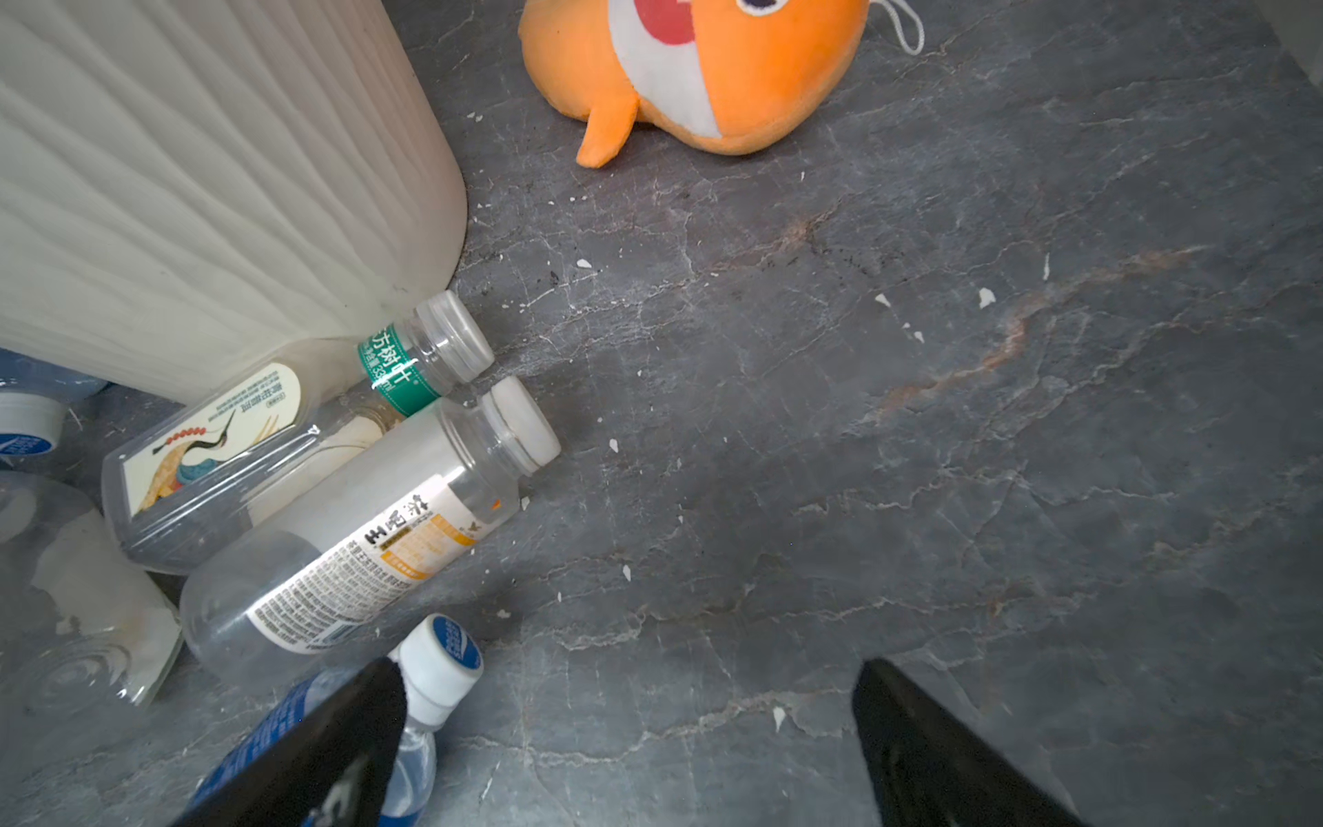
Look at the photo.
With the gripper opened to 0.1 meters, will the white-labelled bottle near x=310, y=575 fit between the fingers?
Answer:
yes
